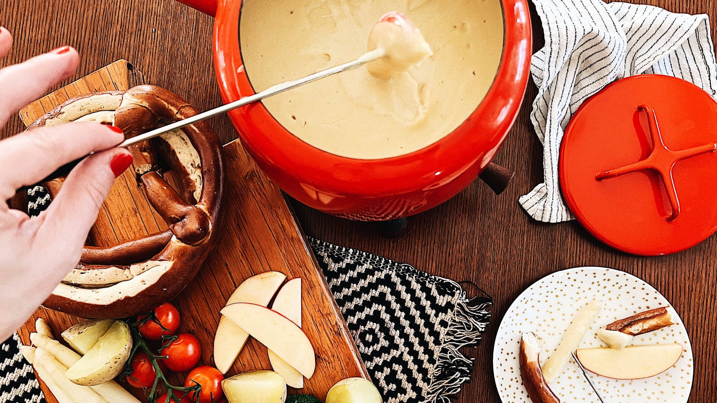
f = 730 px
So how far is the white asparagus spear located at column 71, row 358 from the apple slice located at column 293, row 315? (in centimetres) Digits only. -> 16.1
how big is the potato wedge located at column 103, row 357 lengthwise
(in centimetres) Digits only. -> 5.2
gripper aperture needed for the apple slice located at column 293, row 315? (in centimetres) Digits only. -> 2.5
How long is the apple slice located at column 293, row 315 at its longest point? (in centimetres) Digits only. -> 7.5
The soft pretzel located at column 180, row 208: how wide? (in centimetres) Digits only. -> 15.6
